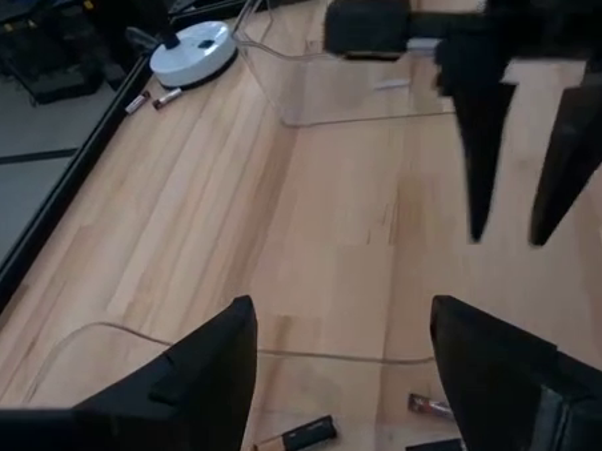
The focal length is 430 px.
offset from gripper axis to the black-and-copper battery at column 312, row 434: left by 0.2 centimetres; down by 14.2 centimetres
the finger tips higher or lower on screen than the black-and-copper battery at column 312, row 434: higher
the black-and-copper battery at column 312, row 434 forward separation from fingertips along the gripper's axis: 10.8 centimetres
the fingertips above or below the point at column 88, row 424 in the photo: above
